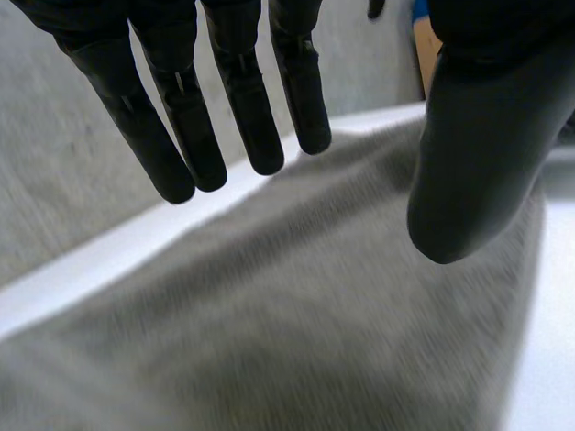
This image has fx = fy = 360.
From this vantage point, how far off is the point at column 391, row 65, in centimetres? Depth: 115.4 cm.
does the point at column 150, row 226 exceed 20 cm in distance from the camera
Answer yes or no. yes
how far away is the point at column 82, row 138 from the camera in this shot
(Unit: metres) Approximately 0.596 m.
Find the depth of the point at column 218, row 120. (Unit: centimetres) Its depth is about 75.9 cm.
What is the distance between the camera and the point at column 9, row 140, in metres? That's 0.532 m.
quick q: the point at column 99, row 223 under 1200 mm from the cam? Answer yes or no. yes
